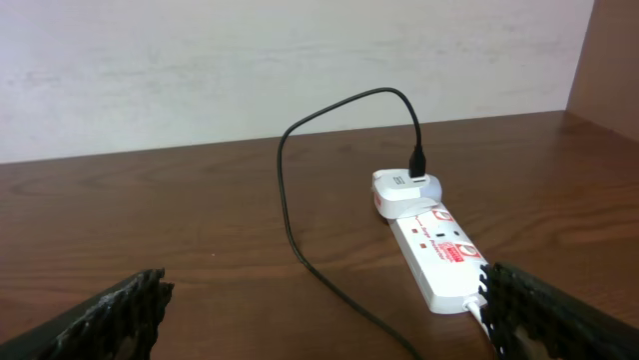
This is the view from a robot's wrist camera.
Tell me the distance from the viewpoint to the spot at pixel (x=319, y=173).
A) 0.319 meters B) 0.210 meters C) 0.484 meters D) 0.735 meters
C)
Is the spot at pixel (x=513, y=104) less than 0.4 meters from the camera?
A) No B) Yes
A)
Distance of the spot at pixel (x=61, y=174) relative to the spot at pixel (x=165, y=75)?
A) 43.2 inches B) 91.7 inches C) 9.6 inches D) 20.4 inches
C)
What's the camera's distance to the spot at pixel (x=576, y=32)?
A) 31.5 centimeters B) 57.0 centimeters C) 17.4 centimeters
B)
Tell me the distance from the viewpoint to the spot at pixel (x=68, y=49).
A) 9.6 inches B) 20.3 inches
B)
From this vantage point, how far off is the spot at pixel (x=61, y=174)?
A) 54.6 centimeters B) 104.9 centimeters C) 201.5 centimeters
A)
